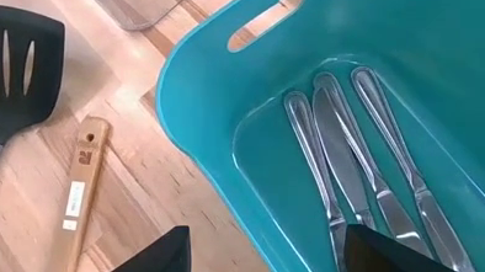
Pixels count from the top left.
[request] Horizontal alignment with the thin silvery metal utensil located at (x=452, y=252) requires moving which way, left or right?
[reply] My answer: right.
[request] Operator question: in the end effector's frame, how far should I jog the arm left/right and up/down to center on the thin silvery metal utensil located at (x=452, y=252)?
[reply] Move the gripper 14.9 cm to the right and 10.2 cm down.
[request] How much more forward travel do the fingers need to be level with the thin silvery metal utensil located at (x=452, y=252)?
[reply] About 15.7 cm.
